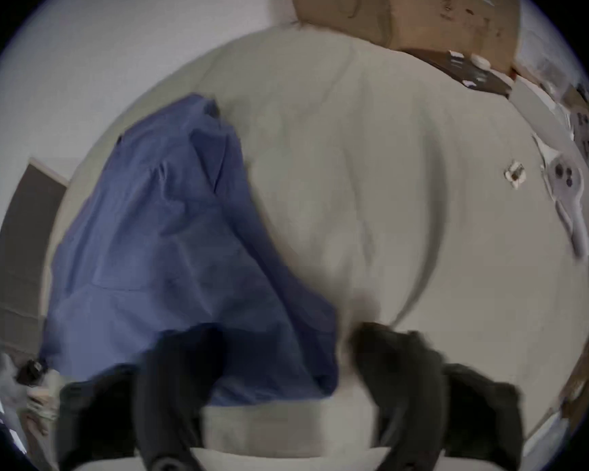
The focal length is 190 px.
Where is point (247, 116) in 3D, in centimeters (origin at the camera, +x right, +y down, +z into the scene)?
(-4.9, -12.8, 17.9)

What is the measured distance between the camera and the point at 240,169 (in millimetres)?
151

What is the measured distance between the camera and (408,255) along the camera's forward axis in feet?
0.37

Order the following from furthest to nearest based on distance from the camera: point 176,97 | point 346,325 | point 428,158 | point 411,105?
point 176,97
point 411,105
point 428,158
point 346,325

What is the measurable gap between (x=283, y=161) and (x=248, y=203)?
0.145 feet

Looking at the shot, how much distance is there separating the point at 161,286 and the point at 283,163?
13.5 cm

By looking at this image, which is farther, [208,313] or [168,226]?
[168,226]

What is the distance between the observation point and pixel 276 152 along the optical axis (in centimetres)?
15.3

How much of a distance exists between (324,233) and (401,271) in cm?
5.6

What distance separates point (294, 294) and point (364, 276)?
0.04 m

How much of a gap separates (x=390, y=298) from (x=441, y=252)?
51 mm

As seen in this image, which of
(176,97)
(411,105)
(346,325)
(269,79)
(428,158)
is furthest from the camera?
(176,97)

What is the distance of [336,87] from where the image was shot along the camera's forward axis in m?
0.17

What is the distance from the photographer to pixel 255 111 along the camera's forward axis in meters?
0.18

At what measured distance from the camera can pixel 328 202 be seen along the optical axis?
5.10 inches

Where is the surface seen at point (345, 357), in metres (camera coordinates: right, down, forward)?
(0.032, 0.074, 0.100)

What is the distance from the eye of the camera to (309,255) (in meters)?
0.12

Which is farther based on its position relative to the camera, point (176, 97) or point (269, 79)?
point (176, 97)

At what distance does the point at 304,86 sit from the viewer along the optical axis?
0.605 feet

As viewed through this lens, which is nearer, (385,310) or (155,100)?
(385,310)

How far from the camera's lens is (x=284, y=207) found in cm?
13.3

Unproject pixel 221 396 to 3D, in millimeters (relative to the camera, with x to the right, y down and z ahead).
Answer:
(-45, 99, 86)

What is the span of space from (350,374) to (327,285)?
60mm
